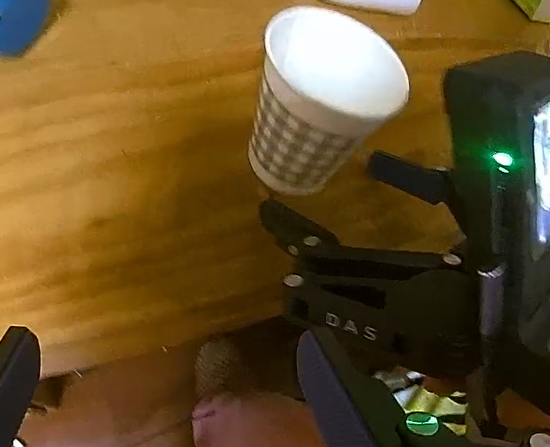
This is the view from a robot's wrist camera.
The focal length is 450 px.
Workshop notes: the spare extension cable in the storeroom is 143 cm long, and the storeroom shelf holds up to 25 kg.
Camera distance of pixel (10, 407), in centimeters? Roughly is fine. Roughly 8 cm from the viewpoint.
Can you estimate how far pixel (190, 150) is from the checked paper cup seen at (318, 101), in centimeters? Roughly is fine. Roughly 10 cm in a straight line.
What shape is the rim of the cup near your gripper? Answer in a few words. Round, like a circle
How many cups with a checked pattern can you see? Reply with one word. One
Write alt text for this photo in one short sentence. A black gripper reaches toward a checked paper cup on a wooden surface.
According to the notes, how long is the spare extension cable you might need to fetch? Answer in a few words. 143 cm
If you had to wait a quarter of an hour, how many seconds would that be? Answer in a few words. 900 seconds
